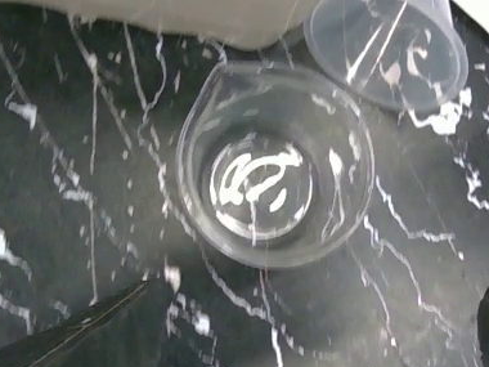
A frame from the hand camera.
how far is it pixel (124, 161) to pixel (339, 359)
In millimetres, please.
approximately 118 millimetres
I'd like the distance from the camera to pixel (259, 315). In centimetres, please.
approximately 22.4 centimetres
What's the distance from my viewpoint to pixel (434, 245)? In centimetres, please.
approximately 23.0 centimetres
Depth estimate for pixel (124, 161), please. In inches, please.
approximately 9.0 inches
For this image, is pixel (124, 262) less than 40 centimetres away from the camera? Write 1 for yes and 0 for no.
1
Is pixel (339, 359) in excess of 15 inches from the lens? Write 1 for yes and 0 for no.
0
